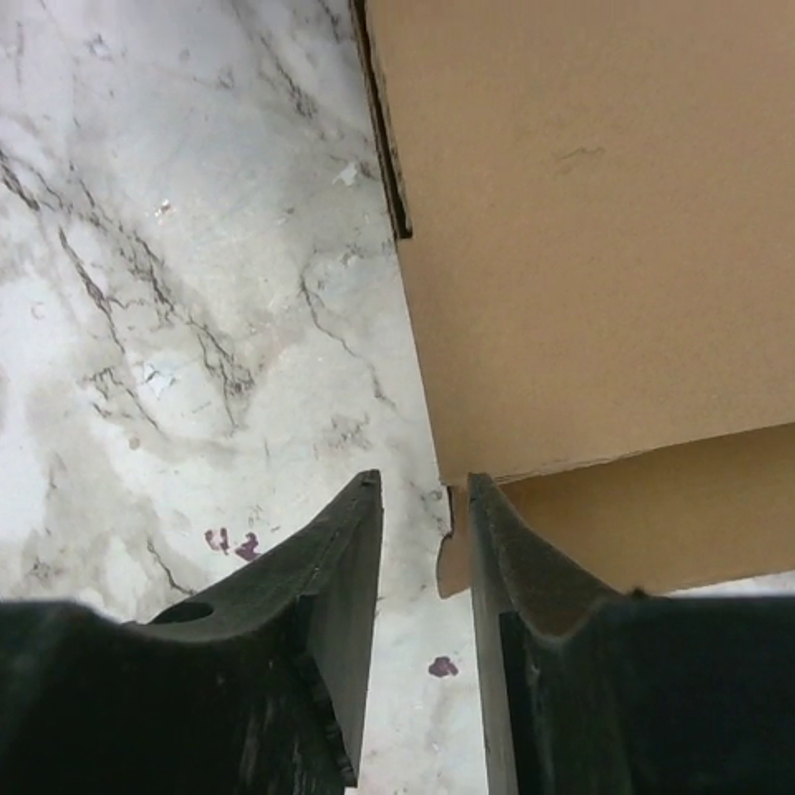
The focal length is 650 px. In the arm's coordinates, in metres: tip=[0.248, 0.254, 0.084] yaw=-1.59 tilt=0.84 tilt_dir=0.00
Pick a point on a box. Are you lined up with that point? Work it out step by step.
Box: at (684, 216)
Spot straight below the gripper: (426, 481)
Gap right in the image ≈ 0.062 m
Gap up in the image ≈ 0.062 m
Image right, in the arm's axes = (cos(yaw), sin(yaw)) = (cos(-1.59), sin(-1.59)) = (-0.019, -1.000)
Image up, in the arm's axes = (-sin(yaw), cos(yaw)) = (1.000, -0.019)
Move = gap right · image right + gap up · image up = 0.062 · (-0.019, -1.000) + 0.062 · (1.000, -0.019) = (0.061, -0.063) m
New position = tip + move = (0.248, 0.254) + (0.061, -0.063) = (0.309, 0.191) m
Length of the move = √(0.061² + (-0.063)²) = 0.088 m
Lined up (within 0.02 m)? 0.088 ≥ 0.02, so no
